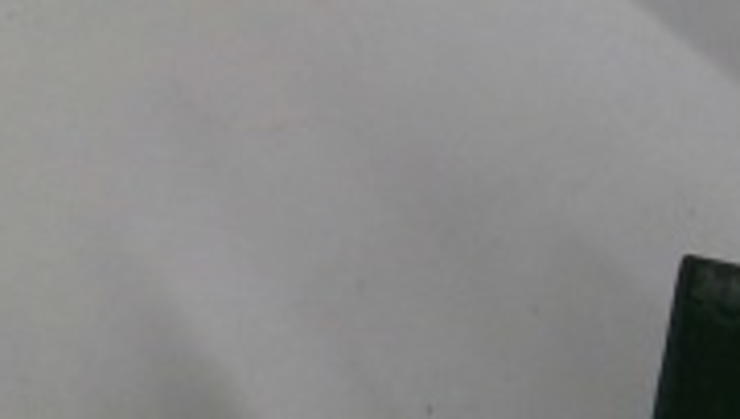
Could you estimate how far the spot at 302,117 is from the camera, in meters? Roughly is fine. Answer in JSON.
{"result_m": 0.18}

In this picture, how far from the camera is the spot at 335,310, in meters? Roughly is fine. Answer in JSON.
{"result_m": 0.16}

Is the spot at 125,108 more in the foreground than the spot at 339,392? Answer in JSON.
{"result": false}

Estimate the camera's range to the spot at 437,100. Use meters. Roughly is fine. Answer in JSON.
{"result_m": 0.18}

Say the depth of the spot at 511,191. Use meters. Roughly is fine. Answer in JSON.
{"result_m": 0.17}

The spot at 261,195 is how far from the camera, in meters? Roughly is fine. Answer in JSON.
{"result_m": 0.17}

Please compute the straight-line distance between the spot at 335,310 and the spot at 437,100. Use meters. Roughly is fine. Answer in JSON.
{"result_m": 0.05}

